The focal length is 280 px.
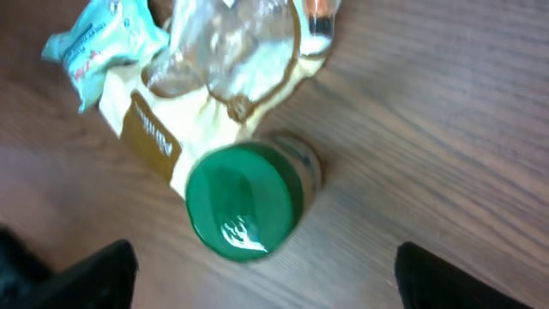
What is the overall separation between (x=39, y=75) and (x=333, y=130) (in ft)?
1.101

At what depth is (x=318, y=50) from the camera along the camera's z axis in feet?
0.629

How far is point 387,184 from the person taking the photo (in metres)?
0.201

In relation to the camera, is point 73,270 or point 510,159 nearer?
point 73,270

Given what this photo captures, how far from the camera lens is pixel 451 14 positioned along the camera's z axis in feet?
0.572

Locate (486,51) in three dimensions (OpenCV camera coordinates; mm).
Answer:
(133, -63, 171)

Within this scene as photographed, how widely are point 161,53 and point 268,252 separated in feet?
0.616

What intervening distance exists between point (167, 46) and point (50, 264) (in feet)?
1.088

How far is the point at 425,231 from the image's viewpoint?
0.197 m

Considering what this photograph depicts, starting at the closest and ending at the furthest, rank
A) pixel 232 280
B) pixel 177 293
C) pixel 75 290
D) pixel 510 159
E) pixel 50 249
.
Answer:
1. pixel 75 290
2. pixel 510 159
3. pixel 232 280
4. pixel 177 293
5. pixel 50 249

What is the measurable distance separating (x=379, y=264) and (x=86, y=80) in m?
0.294

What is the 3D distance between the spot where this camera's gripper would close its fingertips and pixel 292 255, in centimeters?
15.1

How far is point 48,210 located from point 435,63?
17.23 inches

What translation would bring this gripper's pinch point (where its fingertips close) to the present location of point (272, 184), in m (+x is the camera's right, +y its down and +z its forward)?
(0.000, -0.019, 0.047)

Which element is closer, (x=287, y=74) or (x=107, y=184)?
(x=287, y=74)

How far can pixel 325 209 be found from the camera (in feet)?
0.722

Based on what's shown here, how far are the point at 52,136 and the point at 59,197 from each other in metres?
0.075

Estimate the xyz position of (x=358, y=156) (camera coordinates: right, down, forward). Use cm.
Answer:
(6.4, 0.2, 20.6)

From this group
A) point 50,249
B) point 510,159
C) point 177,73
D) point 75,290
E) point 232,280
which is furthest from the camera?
point 50,249

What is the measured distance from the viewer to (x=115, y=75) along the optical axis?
247mm

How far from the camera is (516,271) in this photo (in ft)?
0.595

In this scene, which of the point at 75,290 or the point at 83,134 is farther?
the point at 83,134

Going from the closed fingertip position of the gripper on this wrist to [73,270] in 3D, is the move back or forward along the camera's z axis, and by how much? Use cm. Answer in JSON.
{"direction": "back", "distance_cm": 2.6}

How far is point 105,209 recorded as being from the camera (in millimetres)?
307

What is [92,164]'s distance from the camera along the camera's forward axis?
30.5 centimetres

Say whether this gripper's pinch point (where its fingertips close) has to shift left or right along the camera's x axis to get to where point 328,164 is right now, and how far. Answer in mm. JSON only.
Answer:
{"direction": "right", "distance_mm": 43}

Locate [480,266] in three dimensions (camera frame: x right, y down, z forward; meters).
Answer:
(0.142, 0.077, 0.188)
